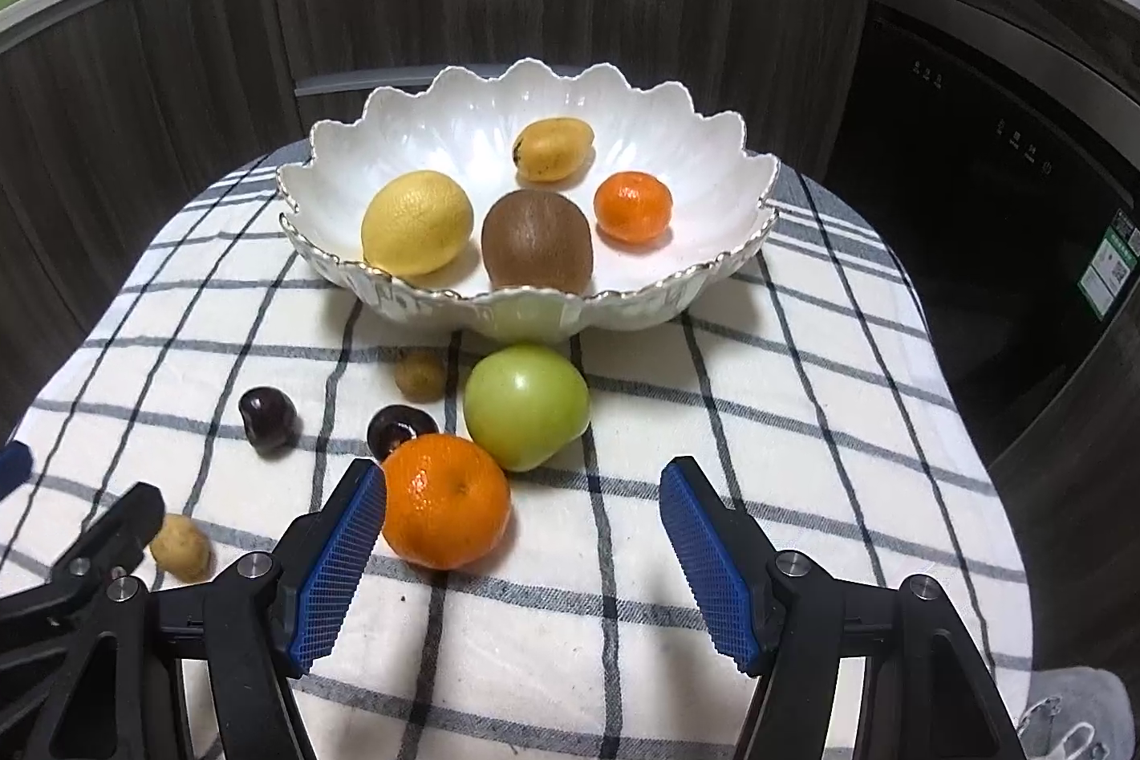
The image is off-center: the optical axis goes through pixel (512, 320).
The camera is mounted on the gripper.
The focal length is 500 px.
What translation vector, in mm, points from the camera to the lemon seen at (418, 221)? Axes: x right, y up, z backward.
(-51, 55, -235)
